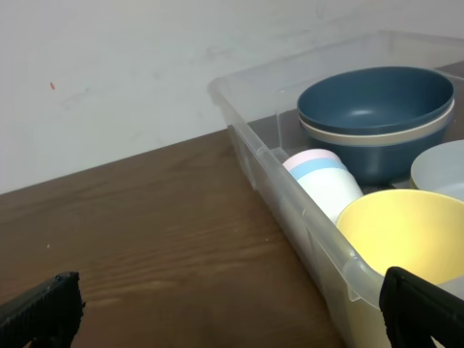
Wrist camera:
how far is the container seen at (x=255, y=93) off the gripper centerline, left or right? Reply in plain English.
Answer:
About 1.7 inches right, I think.
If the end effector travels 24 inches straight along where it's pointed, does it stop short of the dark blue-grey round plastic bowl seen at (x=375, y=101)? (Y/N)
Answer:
N.
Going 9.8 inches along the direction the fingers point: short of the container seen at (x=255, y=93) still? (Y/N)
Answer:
Y.
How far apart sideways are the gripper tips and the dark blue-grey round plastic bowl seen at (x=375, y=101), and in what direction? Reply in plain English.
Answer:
7.9 inches right, approximately.
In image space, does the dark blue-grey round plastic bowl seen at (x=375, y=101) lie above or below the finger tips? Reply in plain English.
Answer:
In the image, the dark blue-grey round plastic bowl seen at (x=375, y=101) is above the finger tips.
